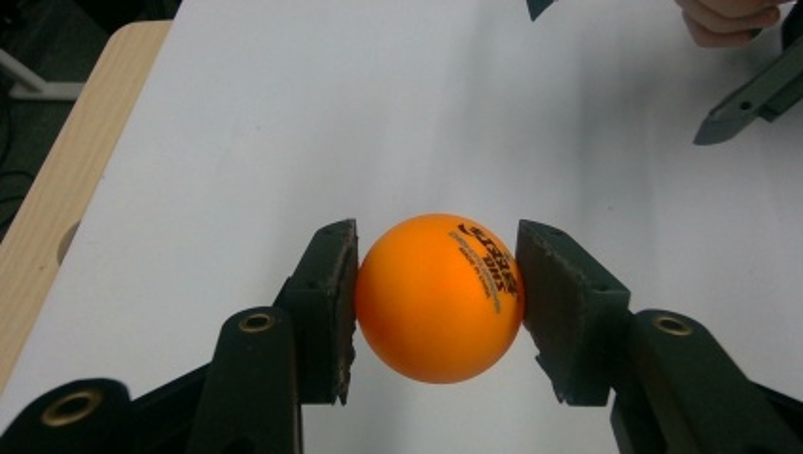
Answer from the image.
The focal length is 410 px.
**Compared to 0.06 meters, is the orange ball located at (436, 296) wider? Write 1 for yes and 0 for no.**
0

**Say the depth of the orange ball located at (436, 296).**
75 millimeters

